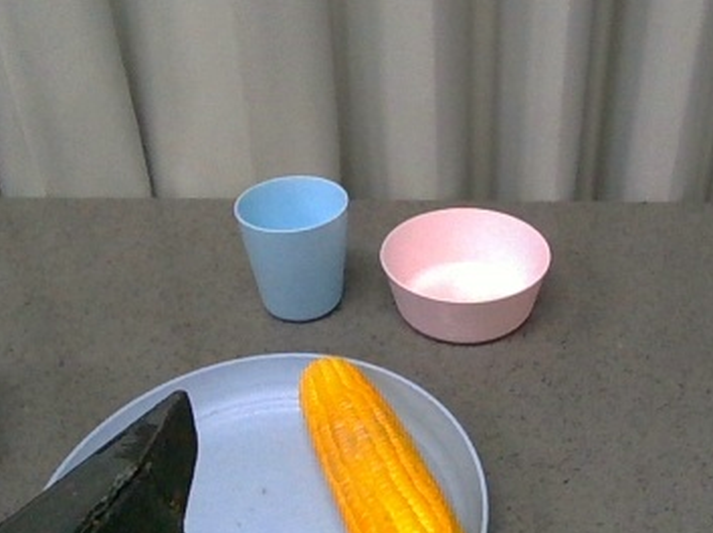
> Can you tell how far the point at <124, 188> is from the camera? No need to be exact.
Depth: 76 centimeters.
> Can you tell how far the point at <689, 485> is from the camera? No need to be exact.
Depth: 43 centimeters.
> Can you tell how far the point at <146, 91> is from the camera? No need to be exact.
Depth: 72 centimeters.
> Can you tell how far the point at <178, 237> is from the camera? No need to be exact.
Depth: 69 centimeters.
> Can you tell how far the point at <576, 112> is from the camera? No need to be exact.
Depth: 68 centimeters.
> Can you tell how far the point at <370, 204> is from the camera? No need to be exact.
Depth: 73 centimeters.
